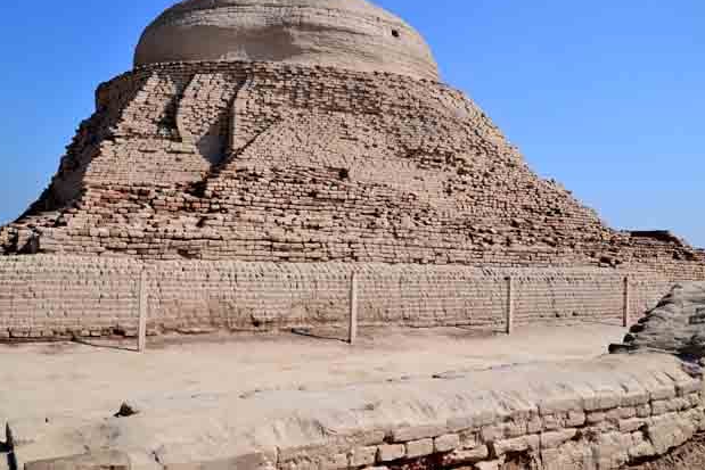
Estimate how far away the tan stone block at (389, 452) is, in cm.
364.3
